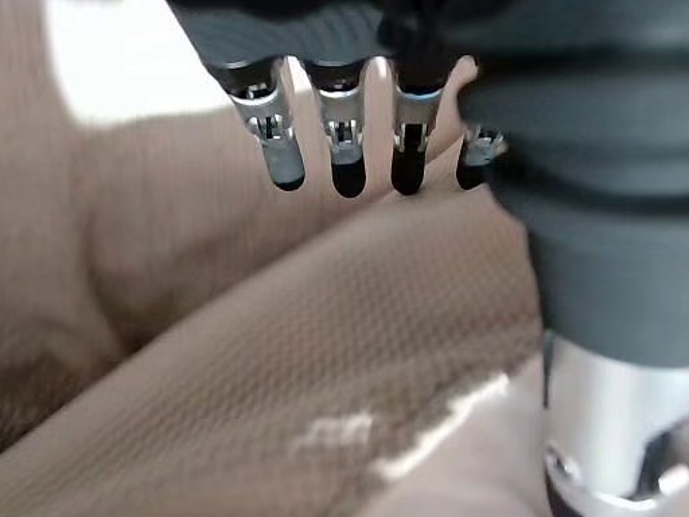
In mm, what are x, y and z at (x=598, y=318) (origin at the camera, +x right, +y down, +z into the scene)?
(45, 11, 73)

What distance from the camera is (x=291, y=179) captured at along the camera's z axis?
0.15 meters

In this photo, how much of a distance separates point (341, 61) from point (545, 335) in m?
0.08

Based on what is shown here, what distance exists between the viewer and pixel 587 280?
0.07 metres

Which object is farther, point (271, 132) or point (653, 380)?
point (271, 132)

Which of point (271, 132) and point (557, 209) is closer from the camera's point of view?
point (557, 209)

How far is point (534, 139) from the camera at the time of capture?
0.07m

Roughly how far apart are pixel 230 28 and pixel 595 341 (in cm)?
9.6

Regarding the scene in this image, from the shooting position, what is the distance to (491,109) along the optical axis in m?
0.07

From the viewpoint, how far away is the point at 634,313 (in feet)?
0.23

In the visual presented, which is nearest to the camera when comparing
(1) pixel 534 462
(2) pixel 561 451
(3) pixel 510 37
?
(3) pixel 510 37

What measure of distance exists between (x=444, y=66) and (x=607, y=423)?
10.3 cm

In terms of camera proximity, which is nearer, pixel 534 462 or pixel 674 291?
pixel 674 291

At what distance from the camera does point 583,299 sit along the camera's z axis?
73mm

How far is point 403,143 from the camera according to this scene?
0.16 meters

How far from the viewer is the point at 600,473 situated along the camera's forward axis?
0.272ft

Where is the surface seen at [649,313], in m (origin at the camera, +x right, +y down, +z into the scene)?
(0.050, 0.009, 0.068)

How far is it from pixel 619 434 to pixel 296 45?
0.10m

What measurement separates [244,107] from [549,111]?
0.10 metres

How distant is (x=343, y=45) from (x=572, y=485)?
107 mm

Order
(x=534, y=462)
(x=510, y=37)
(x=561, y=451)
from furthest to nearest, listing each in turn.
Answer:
(x=534, y=462) > (x=561, y=451) > (x=510, y=37)

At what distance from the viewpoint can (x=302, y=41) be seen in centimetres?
9.5

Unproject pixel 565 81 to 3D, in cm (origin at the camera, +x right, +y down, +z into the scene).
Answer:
(3.1, -2.4, 6.0)
